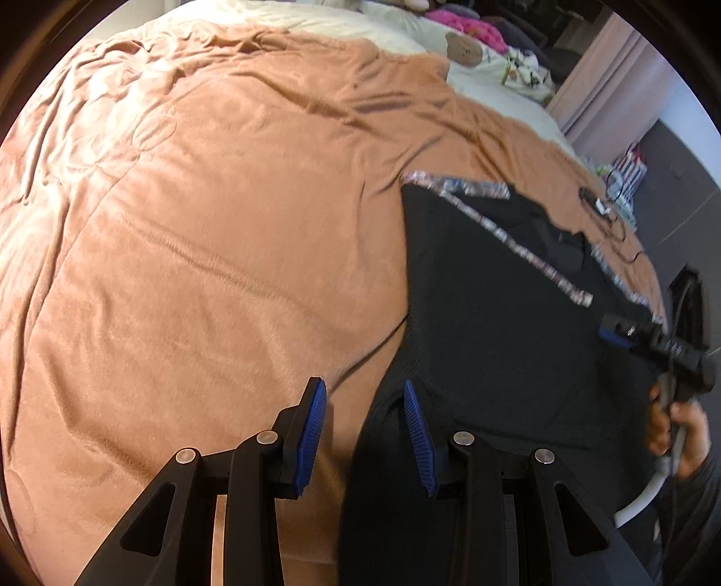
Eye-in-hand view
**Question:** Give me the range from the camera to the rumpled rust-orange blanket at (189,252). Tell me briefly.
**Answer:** Estimated at 6.3 in.

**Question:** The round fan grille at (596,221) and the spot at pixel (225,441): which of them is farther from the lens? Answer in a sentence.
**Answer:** I don't see a round fan grille.

